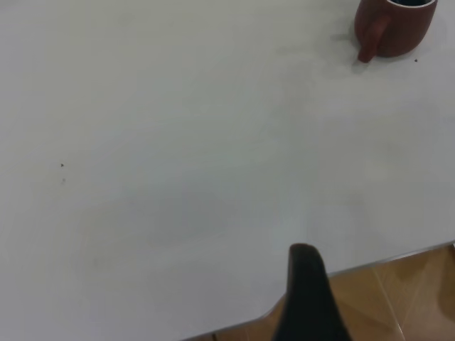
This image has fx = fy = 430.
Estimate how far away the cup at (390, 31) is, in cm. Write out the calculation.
Real size ≈ 9.1 cm
Opposite edges: (354, 31), (426, 31)
Size in pixels = 426 − 354 = 72 px
Depth = focal length × real size ÷ size in pixels = 430 × 9.1 ÷ 72 = 54.3 cm
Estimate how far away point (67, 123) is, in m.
0.56
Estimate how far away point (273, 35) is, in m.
0.62
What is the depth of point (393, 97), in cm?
57.3
